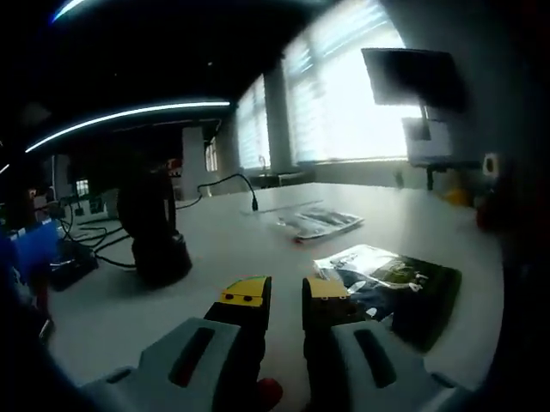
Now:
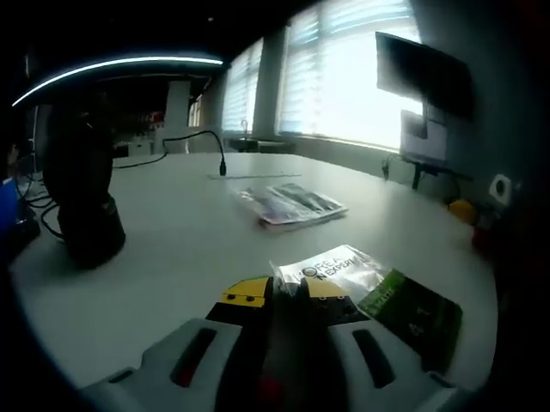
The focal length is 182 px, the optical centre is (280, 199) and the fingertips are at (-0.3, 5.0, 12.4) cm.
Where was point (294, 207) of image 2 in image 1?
[319, 225]
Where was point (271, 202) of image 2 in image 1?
[301, 224]
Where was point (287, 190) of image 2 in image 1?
[312, 214]
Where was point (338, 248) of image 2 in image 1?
[357, 247]
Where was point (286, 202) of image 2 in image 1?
[313, 222]
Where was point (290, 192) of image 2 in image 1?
[315, 215]
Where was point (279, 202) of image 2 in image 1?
[308, 223]
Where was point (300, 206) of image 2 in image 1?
[324, 224]
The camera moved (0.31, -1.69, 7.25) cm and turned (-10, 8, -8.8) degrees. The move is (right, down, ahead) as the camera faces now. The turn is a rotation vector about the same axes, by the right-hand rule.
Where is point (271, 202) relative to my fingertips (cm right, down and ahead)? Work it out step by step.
In image 1: (301, 224)
Lens distortion: small
Without the rotation = (301, 224) rotated by (10, -8, 8.8) degrees = (274, 193)
Parallax in y = 193 - 202 = -9 px, too small to triangulate
Depth by eye ≈ 33.2 cm
Right of the camera ≈ -1.5 cm
Down from the camera ≈ 0.6 cm
From the fingertips = (right, down, depth) - fingertips = (-1.5, 0.6, 33.2) - (-0.3, 5.0, 12.4) = (-1.2, -4.4, 20.8) cm
If I closed now, would that point be between the fingertips? no
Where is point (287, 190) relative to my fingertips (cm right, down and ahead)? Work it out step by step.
In image 1: (312, 214)
Lens distortion: small
Without the rotation = (312, 214) rotated by (10, -8, 8.8) degrees = (286, 185)
Parallax in y = 185 - 190 = -5 px, too small to triangulate
Depth by eye ≈ 38.2 cm
Right of the camera ≈ 1.5 cm
Down from the camera ≈ -1.7 cm
From the fingertips = (right, down, depth) - fingertips = (1.5, -1.7, 38.2) - (-0.3, 5.0, 12.4) = (1.8, -6.7, 25.8) cm
If I closed now, would that point be between the fingertips? no
